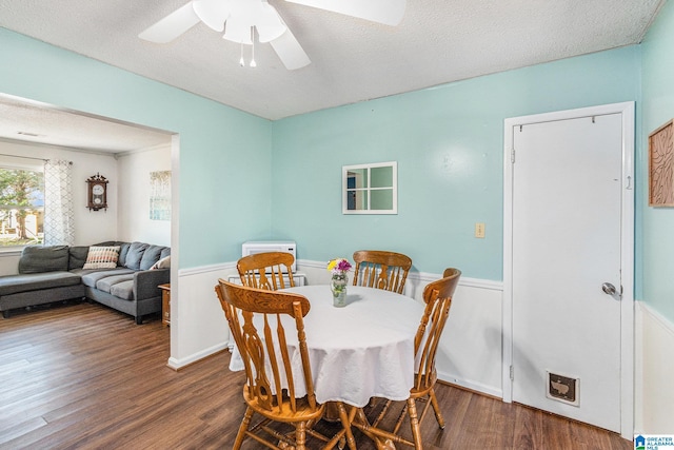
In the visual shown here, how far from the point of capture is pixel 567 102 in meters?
2.06

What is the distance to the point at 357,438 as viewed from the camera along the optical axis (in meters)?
1.82

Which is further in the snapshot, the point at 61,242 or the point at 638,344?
the point at 61,242

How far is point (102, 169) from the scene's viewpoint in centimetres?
569

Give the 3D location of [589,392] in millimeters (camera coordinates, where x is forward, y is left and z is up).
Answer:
(1990, -1623, -1077)

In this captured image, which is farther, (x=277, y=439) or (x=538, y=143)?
(x=538, y=143)

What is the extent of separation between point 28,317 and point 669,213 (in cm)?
620

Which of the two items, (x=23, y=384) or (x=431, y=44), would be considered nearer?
(x=431, y=44)

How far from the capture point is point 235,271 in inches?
125

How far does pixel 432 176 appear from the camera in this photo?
2.55m

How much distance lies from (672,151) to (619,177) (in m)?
0.55

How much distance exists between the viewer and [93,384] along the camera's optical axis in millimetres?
2418

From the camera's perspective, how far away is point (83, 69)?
2125mm

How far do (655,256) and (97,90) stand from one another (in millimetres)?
3616

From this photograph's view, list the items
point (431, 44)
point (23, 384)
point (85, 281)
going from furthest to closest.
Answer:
point (85, 281)
point (23, 384)
point (431, 44)

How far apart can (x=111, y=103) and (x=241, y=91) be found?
0.97 meters

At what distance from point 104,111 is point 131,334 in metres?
2.47

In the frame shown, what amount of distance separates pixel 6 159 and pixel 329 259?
17.6ft

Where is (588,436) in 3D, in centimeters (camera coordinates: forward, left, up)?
(188, -153, -129)

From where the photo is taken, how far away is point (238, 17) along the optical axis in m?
1.37

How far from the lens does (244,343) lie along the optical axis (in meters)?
1.38

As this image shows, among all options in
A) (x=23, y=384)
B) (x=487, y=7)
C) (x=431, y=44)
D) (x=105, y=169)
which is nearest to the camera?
(x=487, y=7)

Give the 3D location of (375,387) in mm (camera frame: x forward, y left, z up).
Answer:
(1394, -173, -731)
